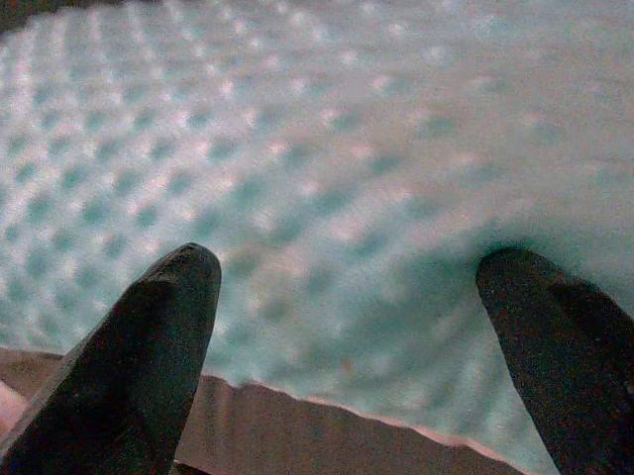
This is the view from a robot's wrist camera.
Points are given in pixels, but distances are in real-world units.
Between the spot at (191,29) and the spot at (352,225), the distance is 122 millimeters.
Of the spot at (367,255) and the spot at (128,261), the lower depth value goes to the spot at (367,255).
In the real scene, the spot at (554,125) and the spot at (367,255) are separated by 63 millimeters, point to point.
